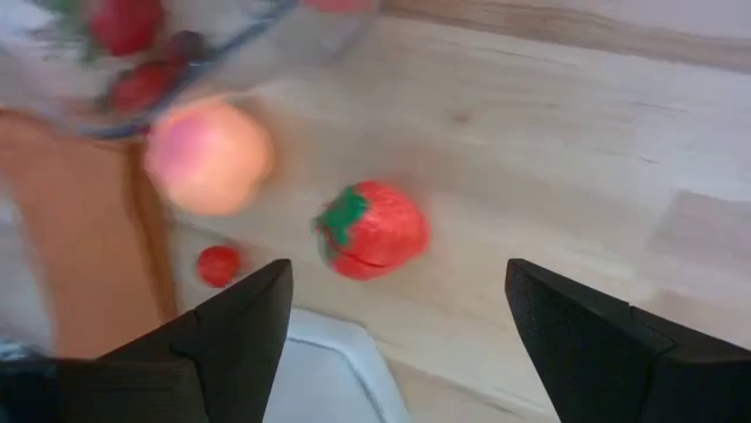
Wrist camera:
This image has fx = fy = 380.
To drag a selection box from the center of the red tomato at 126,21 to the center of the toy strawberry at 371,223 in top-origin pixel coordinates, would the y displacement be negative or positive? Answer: Positive.
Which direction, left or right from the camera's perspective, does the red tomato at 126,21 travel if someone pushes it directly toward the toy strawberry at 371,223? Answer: Right.
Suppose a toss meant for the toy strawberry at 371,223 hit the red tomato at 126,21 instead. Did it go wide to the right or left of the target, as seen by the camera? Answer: Left.
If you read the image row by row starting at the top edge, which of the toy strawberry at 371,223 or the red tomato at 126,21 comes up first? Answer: The red tomato.
